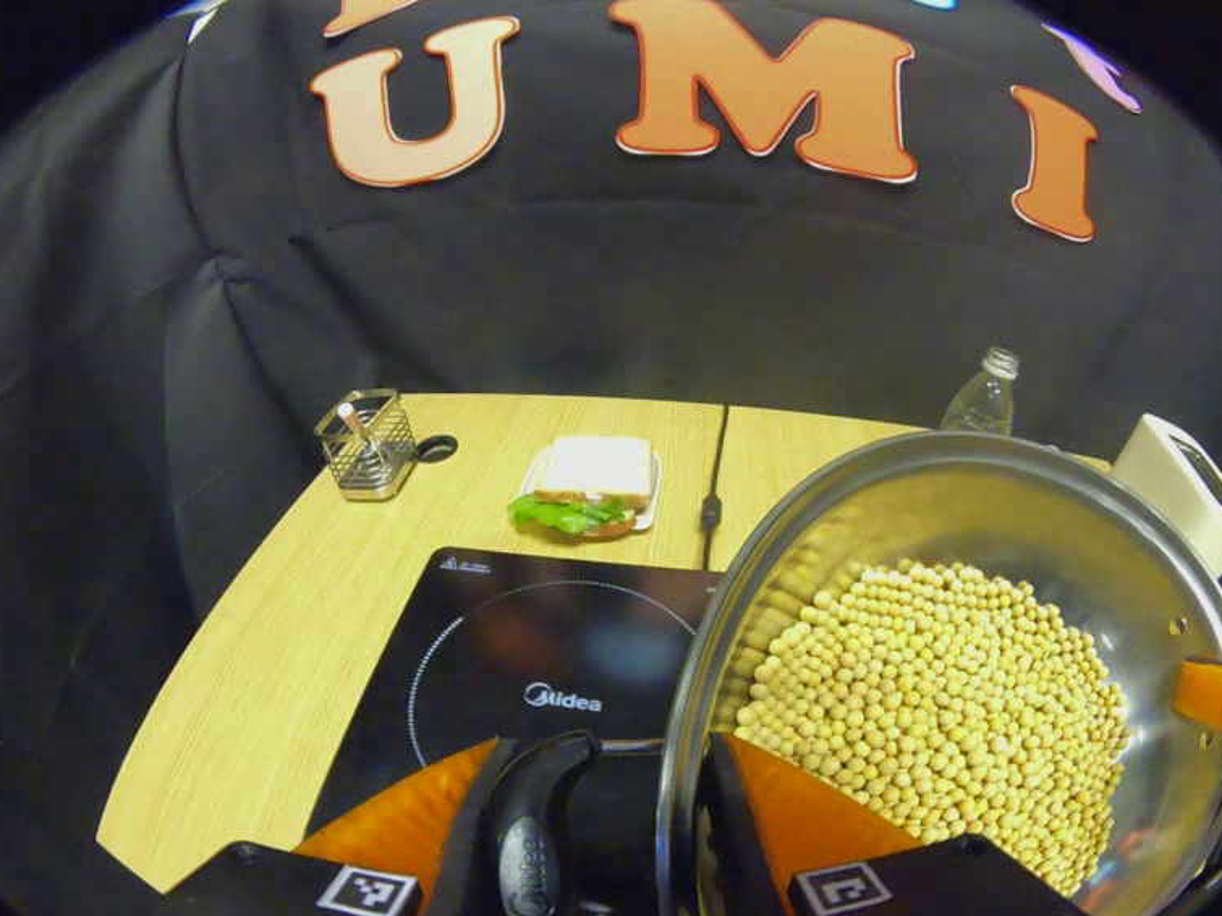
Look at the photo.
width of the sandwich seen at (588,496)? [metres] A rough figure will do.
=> 0.10
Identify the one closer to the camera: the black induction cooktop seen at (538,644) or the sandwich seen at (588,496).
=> black induction cooktop
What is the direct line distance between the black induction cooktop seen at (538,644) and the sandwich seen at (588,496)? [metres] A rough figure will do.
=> 0.16
